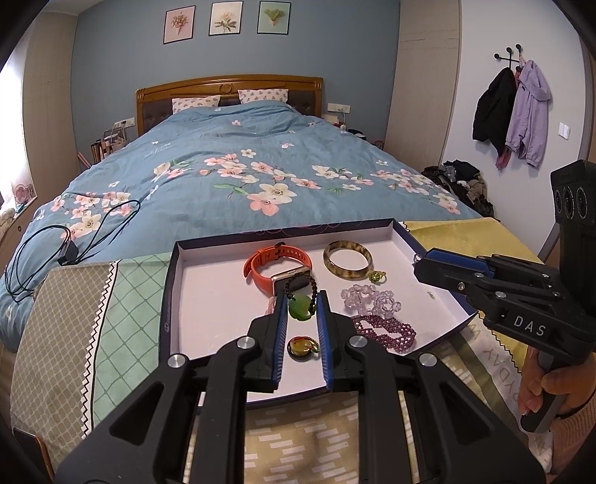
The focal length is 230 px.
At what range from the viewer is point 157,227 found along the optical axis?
39.4 cm

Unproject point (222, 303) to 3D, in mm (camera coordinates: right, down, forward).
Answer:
(-79, 64, 216)

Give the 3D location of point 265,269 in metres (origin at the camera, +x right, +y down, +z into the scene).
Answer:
(-0.040, 0.034, 0.260)

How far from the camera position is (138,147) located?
1.003 m

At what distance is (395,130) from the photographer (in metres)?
2.206

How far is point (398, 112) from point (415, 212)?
2123 mm

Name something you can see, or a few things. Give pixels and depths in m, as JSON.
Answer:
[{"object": "bed", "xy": [231, 156], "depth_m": 0.729}, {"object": "open box", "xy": [209, 298], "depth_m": 0.219}]

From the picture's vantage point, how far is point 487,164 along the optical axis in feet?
4.002

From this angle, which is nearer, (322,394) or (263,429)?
(263,429)

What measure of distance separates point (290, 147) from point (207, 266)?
3.035 feet

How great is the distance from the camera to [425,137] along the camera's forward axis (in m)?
1.807

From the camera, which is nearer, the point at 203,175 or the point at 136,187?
the point at 203,175

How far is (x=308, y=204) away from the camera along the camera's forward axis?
0.538 m

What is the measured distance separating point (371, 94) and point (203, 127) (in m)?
1.856

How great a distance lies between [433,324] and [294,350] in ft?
0.503

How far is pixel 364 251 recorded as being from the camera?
11.44 inches

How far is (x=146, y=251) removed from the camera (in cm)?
35.4

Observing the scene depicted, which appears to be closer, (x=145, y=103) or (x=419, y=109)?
(x=145, y=103)
